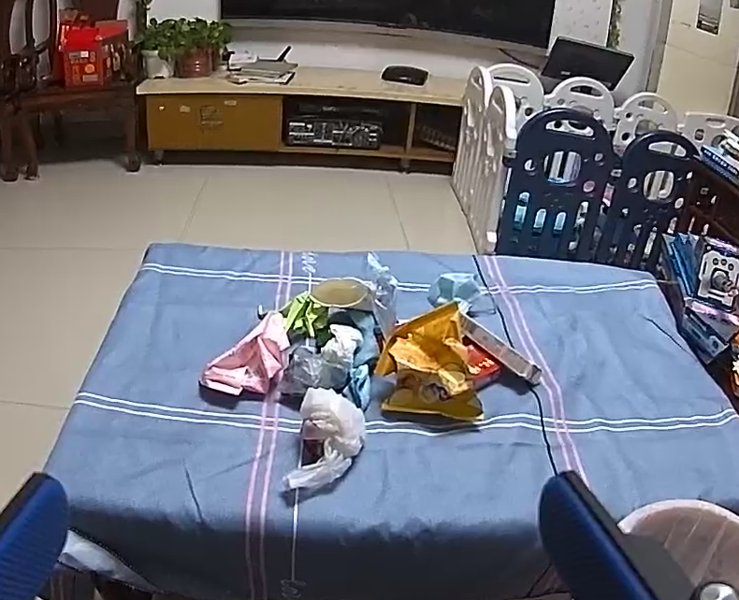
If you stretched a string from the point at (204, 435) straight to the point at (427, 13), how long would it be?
2.61 meters

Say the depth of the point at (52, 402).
1.24 meters

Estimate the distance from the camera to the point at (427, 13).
2.62 meters

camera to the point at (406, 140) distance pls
2.60 meters

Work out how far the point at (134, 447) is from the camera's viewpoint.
0.57 meters

